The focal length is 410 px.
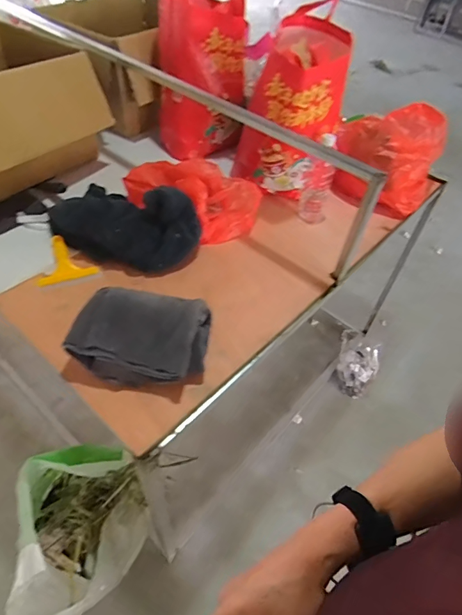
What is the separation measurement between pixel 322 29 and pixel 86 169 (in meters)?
0.749

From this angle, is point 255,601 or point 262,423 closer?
point 255,601

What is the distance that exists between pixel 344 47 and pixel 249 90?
0.906 feet

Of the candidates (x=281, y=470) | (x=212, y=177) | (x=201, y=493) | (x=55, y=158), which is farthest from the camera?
(x=281, y=470)

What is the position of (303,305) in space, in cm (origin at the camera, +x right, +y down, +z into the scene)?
(16.7, -0.5, 93.0)

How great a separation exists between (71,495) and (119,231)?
0.614m

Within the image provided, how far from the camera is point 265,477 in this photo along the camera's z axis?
1454 millimetres

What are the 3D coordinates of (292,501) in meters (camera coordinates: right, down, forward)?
(0.215, 0.684, 1.427)

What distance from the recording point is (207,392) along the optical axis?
74.9 cm

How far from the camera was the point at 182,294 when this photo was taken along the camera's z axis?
3.036 feet

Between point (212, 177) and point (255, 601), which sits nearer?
point (255, 601)

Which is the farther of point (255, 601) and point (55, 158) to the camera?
point (55, 158)

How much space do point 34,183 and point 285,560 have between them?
1.112 metres

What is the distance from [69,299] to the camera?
0.832 m

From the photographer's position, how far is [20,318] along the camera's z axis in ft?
2.600

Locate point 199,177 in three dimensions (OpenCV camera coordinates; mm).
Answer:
(-77, -321, 999)

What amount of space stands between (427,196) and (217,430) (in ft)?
3.466

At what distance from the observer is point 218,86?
3.788 feet

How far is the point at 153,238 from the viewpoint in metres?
0.923

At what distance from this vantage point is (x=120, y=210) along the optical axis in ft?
2.919

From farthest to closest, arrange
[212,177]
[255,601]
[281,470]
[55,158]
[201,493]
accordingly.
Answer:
[281,470]
[201,493]
[55,158]
[212,177]
[255,601]

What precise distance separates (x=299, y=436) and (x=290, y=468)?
0.125 metres

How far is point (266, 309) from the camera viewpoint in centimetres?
91.4
